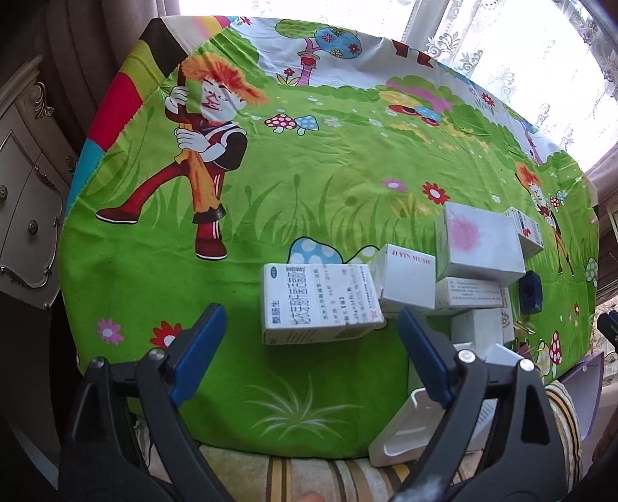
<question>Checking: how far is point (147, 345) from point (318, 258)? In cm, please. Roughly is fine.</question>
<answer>14 centimetres</answer>
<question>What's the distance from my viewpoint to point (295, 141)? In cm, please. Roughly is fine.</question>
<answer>24 centimetres</answer>
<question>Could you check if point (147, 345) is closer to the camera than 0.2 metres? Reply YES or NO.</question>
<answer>YES</answer>
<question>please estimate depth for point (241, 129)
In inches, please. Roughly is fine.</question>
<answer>10 inches</answer>
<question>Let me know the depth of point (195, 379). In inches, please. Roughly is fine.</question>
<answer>3 inches</answer>
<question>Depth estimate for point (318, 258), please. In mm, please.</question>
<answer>188 millimetres</answer>
